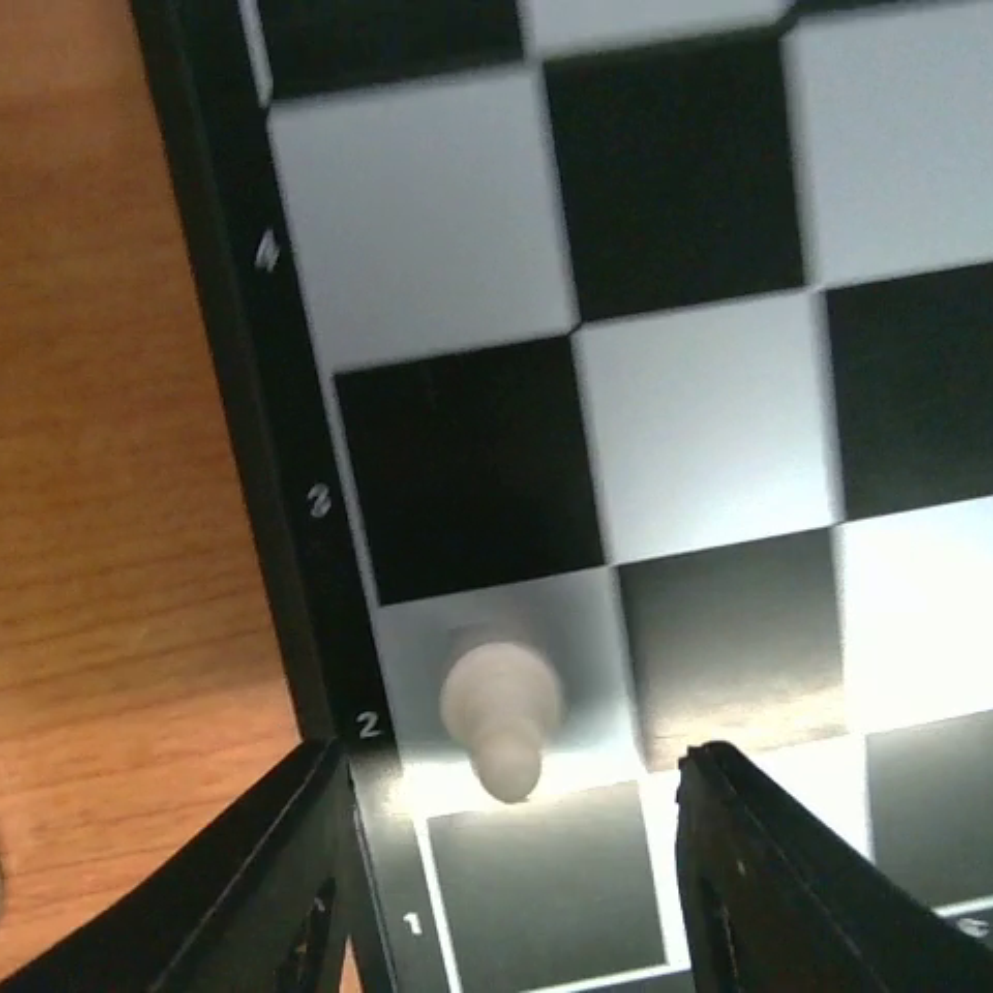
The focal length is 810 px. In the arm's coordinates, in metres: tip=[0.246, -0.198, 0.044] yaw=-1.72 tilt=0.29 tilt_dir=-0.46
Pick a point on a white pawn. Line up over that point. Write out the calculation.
White pawn: at (501, 694)
Going straight down, the gripper lands at: (517, 795)
Gap right in the image ≈ -0.001 m
Gap up in the image ≈ 0.009 m
Image right, in the arm's axes = (cos(yaw), sin(yaw)) = (cos(-1.72), sin(-1.72)) = (-0.149, -0.989)
Image up, in the arm's axes = (-sin(yaw), cos(yaw)) = (0.989, -0.149)
Move = gap right × image right + gap up × image up = -0.001 × (-0.149, -0.989) + 0.009 × (0.989, -0.149) = (0.009, 0.000) m
Goal = tip + move = (0.246, -0.198) + (0.009, 0.000) = (0.255, -0.198) m
Length of the move = √(0.009² + 0.000²) = 0.009 m
Lined up before moving (within 0.02 m)? 0.009 < 0.02, so yes
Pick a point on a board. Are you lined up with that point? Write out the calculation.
Board: at (731, 329)
Going straight down, the gripper lands at: (517, 795)
Gap right in the image ≈ 0.030 m
Gap up in the image ≈ 0.055 m
Image right, in the arm's axes = (cos(yaw), sin(yaw)) = (cos(-1.72), sin(-1.72)) = (-0.149, -0.989)
Image up, in the arm's axes = (-sin(yaw), cos(yaw)) = (0.989, -0.149)
Move = gap right × image right + gap up × image up = 0.030 × (-0.149, -0.989) + 0.055 × (0.989, -0.149) = (0.050, -0.038) m
Goal = tip + move = (0.246, -0.198) + (0.050, -0.038) = (0.296, -0.236) m
Length of the move = √(0.050² + (-0.038)²) = 0.063 m
Lined up (within 0.02 m)? 0.063 ≥ 0.02, so no
